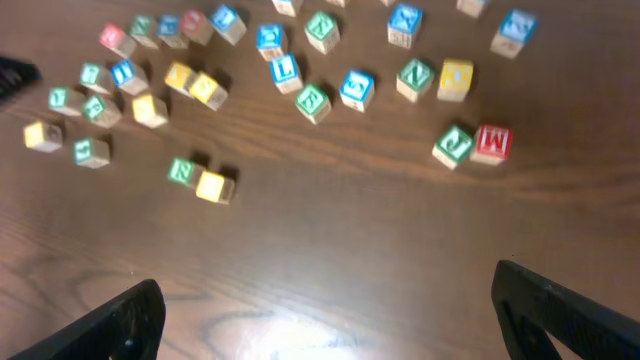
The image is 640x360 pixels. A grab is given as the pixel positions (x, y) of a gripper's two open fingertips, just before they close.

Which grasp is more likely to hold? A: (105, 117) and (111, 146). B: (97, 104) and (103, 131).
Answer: B

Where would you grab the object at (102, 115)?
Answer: [[94, 125], [120, 100]]

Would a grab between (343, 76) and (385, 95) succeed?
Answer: Yes

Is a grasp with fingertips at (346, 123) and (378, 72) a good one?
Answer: Yes

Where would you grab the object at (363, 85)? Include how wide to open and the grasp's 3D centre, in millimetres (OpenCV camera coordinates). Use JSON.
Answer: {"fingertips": [[338, 86], [378, 104]], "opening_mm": 55, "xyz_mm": [50, -100, 390]}

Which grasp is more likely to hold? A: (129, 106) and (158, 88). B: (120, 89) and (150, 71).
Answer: B

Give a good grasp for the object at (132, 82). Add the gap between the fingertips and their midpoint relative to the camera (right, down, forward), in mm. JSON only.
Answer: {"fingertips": [[117, 96], [154, 64]], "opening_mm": 72, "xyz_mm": [-262, -141, 465]}

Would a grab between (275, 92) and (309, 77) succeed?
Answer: Yes

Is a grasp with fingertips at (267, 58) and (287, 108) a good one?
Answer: No

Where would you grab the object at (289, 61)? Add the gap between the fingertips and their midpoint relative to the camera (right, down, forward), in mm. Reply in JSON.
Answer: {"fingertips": [[270, 84], [308, 70]], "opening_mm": 53, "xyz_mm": [-35, -128, 413]}

